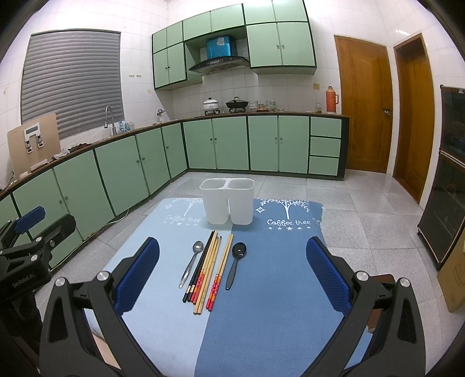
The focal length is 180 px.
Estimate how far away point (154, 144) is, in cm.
184.9
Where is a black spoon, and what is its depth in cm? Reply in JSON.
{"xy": [239, 249], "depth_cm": 42.3}
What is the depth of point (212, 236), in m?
0.49
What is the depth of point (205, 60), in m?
1.85
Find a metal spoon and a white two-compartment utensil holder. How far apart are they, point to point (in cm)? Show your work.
Metal spoon: at (197, 248), depth ≈ 44.2 cm
White two-compartment utensil holder: at (217, 190), depth ≈ 48.3 cm
Gap in the image plane ≈ 15.9 cm
Depth gap = 48.3 − 44.2 = 4.1 cm
Distance = √(gap in the image plane² + depth gap²) = √(15.9² + 4.1²) = 16.4 cm
